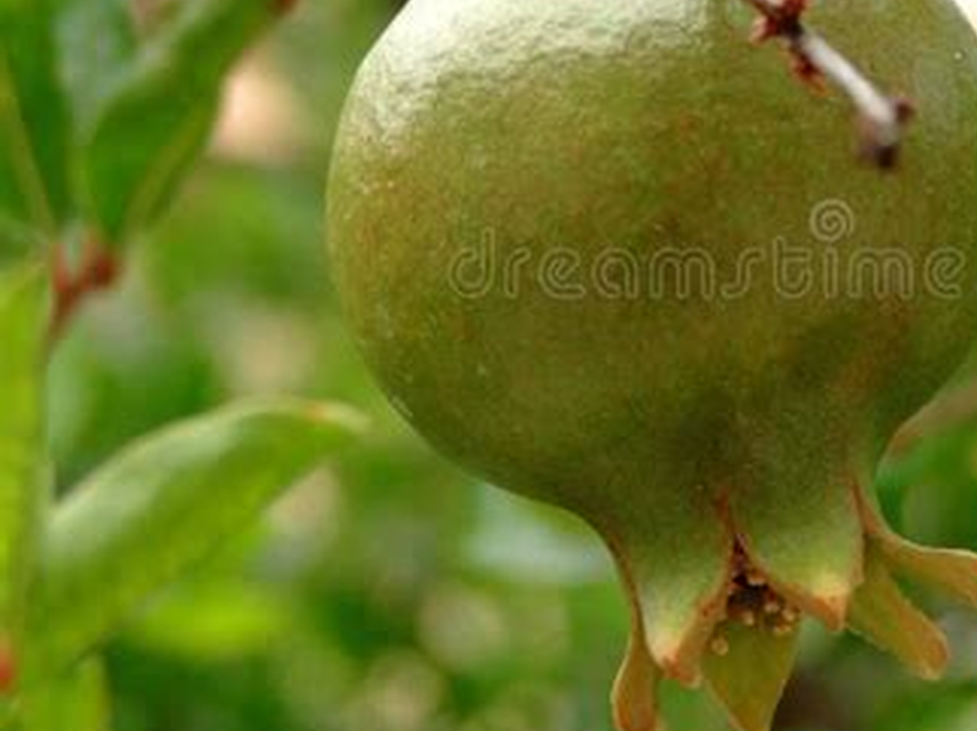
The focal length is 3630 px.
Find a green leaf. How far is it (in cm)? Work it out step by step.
Position in the image: (168, 514)
Endpoints: (28, 644), (332, 404)
Span in the image = √((332 - 28)² + (644 - 404)²) = 387 px
Actual span ≈ 4.2 cm
Depth = focal length · actual span / span in the image = 3630 · 4.2 / 387 = 39.4 cm
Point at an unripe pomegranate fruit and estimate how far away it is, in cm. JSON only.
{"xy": [681, 265], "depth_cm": 31.2}
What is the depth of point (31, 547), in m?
0.378
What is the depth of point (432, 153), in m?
0.319
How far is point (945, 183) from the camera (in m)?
0.320
